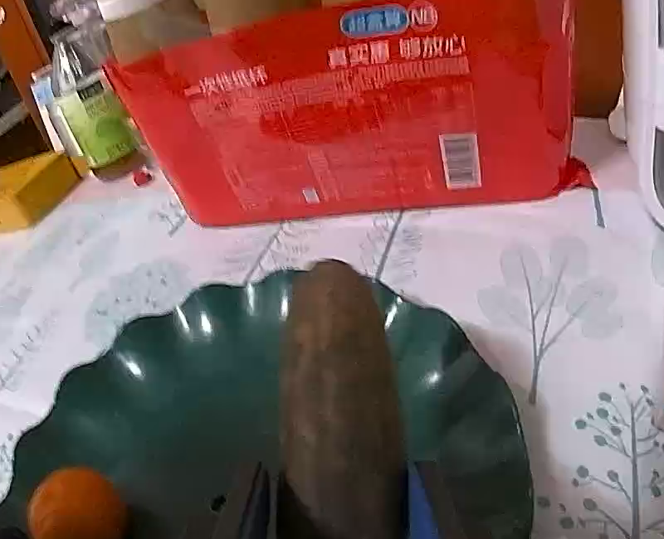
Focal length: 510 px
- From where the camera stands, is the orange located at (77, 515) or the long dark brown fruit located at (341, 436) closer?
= long dark brown fruit
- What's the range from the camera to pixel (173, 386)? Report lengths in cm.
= 25.4
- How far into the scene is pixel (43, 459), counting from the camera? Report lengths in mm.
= 217
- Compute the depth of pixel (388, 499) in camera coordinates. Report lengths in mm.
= 110
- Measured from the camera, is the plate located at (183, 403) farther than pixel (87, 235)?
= no
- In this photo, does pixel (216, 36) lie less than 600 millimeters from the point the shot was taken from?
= yes
